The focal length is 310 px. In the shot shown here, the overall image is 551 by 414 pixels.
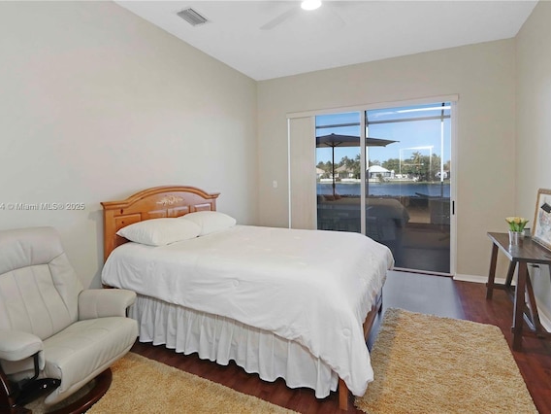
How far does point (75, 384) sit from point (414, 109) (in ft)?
15.3

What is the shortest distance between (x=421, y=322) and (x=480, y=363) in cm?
66

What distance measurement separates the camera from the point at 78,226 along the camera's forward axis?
2.62 meters

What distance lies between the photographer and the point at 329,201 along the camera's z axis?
16.5ft

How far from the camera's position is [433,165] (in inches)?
171

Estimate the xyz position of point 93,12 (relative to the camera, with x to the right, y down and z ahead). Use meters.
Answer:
(-1.59, -1.70, 2.72)

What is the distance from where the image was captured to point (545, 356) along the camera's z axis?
2.35 meters

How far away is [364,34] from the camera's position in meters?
3.64

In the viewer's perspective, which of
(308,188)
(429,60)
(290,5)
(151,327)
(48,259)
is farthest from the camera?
(308,188)

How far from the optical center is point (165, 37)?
3466 millimetres

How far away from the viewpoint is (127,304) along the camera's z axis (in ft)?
6.88

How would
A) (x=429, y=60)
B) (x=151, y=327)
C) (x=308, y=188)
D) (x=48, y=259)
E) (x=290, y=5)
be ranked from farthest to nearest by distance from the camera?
1. (x=308, y=188)
2. (x=429, y=60)
3. (x=290, y=5)
4. (x=151, y=327)
5. (x=48, y=259)

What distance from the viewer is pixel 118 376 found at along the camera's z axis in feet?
6.99

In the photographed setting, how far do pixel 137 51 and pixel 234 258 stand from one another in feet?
7.76

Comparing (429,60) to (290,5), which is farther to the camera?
(429,60)

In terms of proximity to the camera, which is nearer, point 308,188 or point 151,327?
point 151,327

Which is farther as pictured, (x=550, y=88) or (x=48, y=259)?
(x=550, y=88)

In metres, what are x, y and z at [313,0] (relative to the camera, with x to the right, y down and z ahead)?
(0.31, -1.67, 2.54)

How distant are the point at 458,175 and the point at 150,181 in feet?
12.5

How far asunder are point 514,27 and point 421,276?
3.10 metres

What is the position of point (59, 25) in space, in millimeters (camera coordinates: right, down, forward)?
(-1712, -1434, 2464)

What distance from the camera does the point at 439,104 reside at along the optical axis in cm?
425

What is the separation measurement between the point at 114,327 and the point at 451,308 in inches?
122
